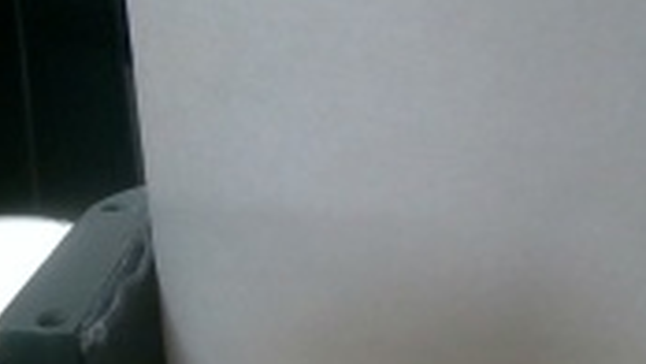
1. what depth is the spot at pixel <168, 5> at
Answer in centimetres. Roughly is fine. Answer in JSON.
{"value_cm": 6}
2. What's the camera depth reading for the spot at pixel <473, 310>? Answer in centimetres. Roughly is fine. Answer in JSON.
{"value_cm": 6}
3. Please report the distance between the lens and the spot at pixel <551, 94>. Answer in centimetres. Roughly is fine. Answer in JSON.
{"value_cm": 5}
